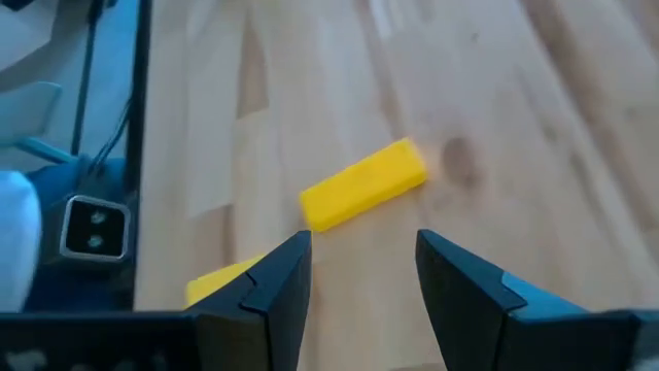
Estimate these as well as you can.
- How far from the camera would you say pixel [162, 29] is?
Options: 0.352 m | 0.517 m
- 0.352 m
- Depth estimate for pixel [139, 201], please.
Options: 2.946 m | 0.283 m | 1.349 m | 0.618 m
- 0.283 m
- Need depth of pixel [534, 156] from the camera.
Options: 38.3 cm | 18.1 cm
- 18.1 cm
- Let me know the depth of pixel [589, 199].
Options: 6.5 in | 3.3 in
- 6.5 in
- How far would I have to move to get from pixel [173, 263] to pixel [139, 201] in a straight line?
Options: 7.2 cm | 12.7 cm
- 7.2 cm
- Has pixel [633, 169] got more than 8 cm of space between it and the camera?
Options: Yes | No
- Yes
